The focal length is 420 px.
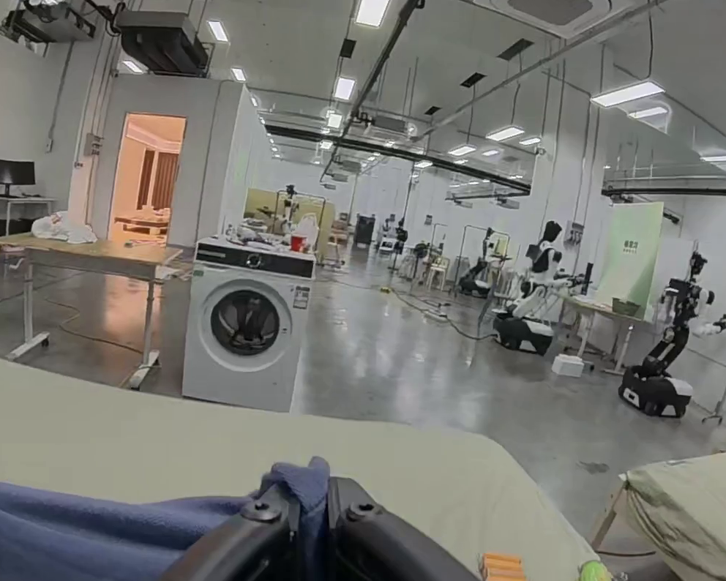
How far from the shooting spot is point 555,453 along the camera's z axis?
2.248 metres

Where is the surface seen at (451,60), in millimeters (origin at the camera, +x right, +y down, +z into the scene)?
(2034, -5042, 8188)

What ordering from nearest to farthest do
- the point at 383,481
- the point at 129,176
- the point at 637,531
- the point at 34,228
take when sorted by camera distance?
the point at 383,481 < the point at 637,531 < the point at 34,228 < the point at 129,176

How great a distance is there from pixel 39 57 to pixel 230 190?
4.059 metres

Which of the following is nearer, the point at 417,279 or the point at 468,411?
the point at 468,411

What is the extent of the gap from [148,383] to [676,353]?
4.331m

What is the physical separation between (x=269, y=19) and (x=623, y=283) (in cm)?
811.3

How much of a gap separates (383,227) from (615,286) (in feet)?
14.973

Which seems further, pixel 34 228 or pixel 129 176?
pixel 129 176

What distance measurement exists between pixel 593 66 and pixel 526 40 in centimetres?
136.8

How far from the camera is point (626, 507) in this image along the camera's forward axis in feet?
3.887

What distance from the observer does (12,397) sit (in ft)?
2.262

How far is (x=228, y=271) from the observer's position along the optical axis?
1.938m

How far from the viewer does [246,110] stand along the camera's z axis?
266.76 inches

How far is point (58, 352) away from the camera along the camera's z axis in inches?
82.55

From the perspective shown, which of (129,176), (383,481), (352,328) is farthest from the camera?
(129,176)

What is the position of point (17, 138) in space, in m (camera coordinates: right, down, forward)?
(-5.143, -2.380, 4.544)

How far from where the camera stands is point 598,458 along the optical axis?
2.236 meters

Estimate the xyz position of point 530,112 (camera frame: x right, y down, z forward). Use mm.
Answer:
(3476, -3637, 7671)

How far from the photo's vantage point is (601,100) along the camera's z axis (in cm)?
471.9

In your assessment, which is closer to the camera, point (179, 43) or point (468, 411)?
point (468, 411)

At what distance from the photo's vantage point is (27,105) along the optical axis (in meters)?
4.571

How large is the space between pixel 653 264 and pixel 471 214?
441.4 cm
